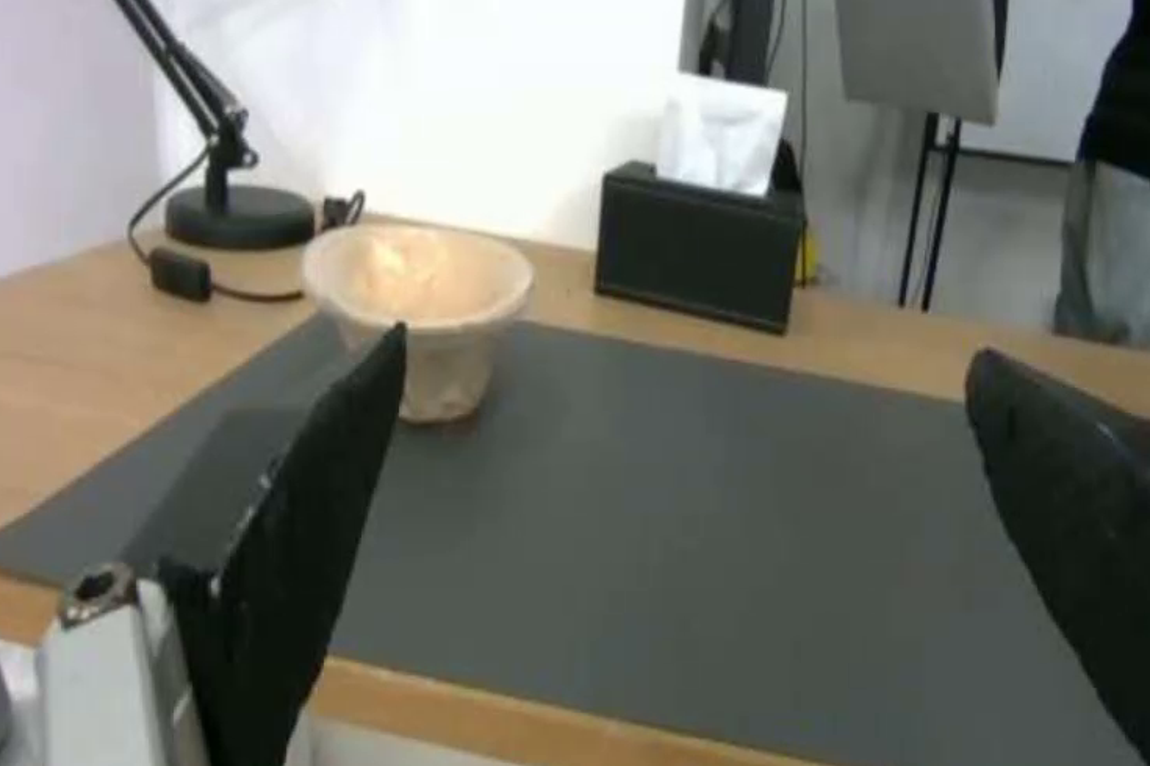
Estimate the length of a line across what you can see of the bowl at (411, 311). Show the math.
Physical size ≈ 13.9 cm
Edge pixels: (302, 261), (493, 349)
Apparent size = √((493 - 302)² + (349 - 261)²) = 210 px
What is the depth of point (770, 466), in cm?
51.9
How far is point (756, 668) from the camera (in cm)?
35.5
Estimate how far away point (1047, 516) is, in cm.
10.8
